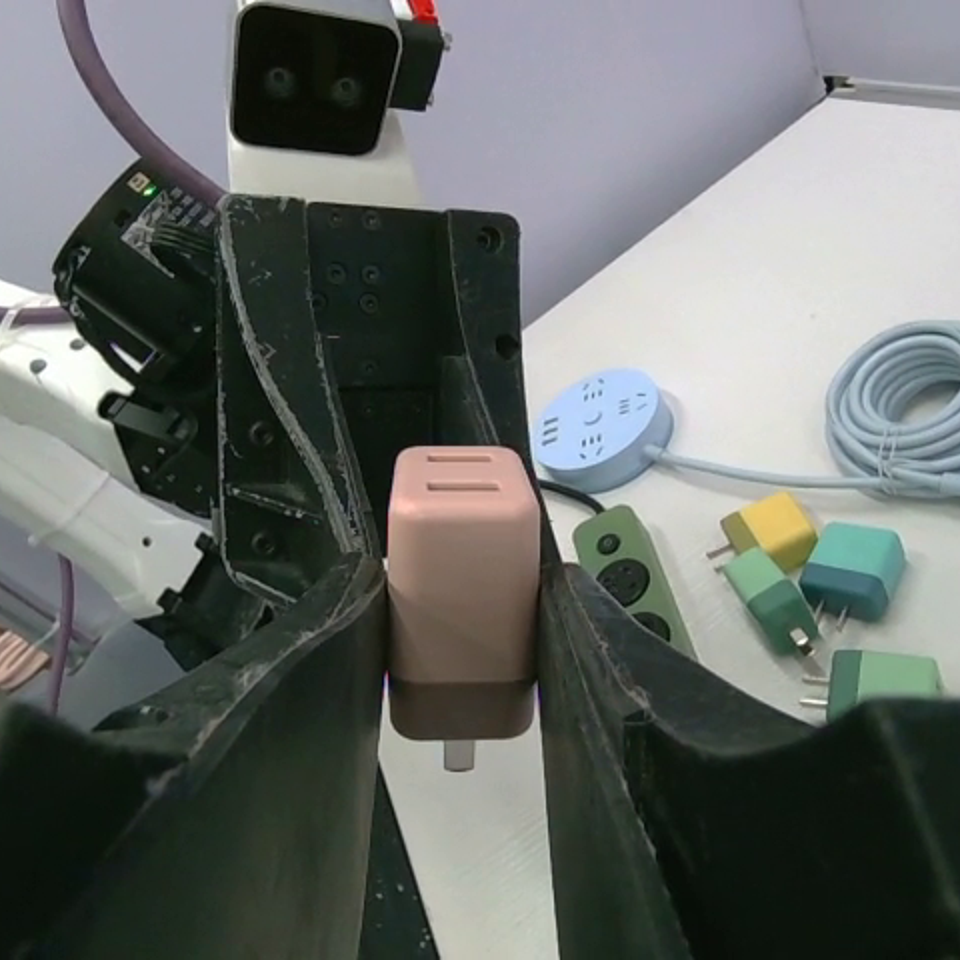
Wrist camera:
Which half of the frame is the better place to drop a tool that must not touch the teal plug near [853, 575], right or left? left
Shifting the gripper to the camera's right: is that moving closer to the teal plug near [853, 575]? yes
